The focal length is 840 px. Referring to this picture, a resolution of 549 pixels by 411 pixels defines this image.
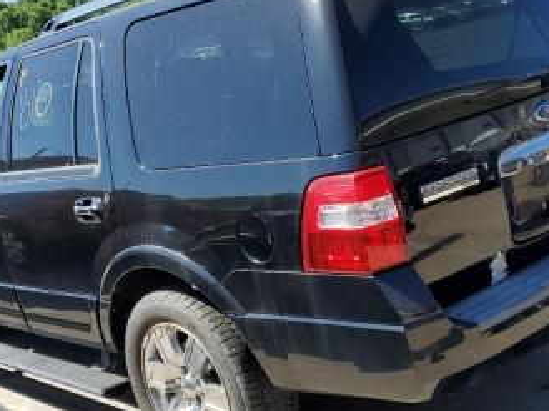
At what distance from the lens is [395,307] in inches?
105

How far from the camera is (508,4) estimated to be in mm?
3289

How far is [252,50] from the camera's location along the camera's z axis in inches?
119

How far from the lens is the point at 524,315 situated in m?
2.91

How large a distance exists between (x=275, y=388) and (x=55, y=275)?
139 cm

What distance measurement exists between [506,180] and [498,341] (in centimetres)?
58

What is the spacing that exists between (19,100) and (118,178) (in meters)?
1.11

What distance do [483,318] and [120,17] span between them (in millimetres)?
2011

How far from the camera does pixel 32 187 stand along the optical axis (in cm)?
407

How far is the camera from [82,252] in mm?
3828

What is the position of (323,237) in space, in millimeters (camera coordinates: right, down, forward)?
(160, 103, 2743)

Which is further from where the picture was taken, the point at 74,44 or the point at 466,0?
the point at 74,44

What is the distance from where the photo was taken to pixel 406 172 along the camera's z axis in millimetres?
2761

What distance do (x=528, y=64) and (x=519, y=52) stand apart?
0.05 metres

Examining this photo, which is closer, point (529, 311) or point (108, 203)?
point (529, 311)

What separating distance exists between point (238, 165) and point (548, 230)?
3.98 ft

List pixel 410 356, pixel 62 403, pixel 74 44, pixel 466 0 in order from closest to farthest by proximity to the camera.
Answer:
pixel 410 356 → pixel 466 0 → pixel 74 44 → pixel 62 403

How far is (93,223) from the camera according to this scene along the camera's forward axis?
12.1 feet

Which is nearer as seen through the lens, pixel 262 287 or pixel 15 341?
pixel 262 287

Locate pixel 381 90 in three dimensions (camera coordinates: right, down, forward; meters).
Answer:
(0.35, -0.38, 2.76)

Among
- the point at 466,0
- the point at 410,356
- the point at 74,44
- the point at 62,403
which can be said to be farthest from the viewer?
the point at 62,403

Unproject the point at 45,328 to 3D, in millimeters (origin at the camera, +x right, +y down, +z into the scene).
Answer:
(-1189, 639, 4352)

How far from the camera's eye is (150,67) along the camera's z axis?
136 inches
